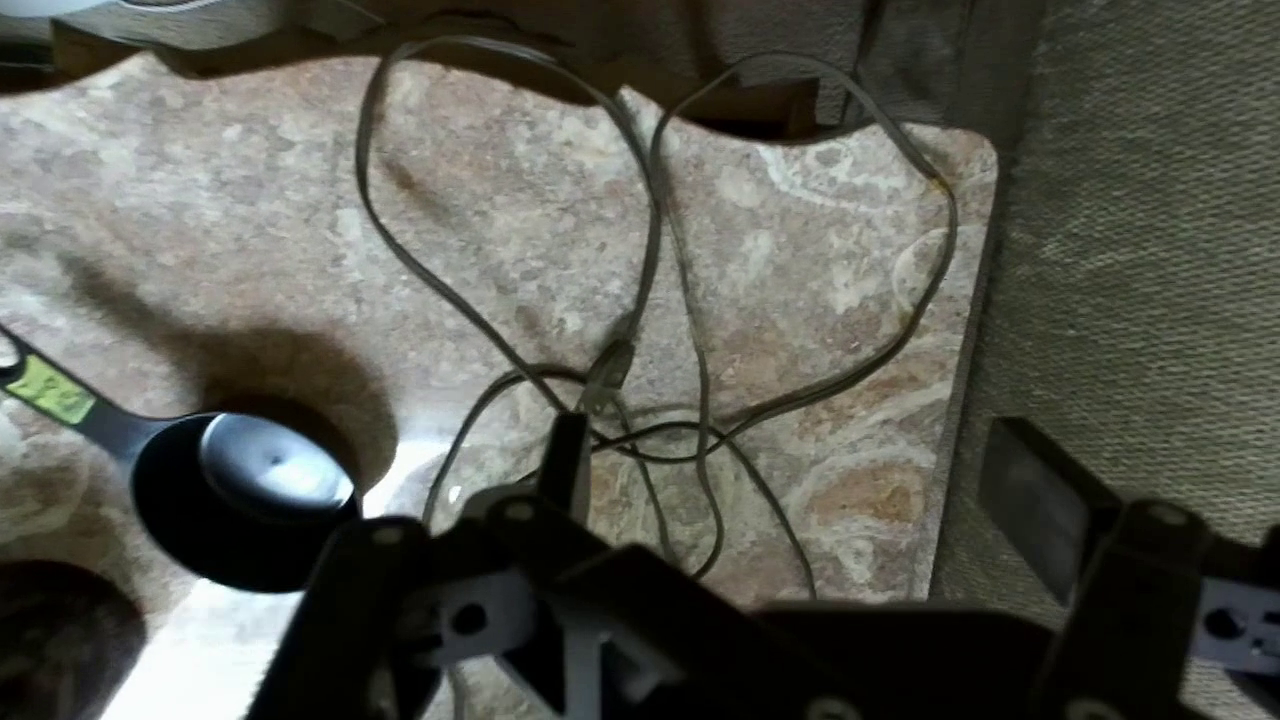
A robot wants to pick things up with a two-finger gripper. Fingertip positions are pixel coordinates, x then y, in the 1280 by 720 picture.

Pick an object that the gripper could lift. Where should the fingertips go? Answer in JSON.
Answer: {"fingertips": [[294, 441], [322, 395]]}

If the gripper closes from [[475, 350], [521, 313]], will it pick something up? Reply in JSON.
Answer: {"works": true}

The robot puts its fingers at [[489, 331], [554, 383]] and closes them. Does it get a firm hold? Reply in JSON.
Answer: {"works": false, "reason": "too_narrow"}

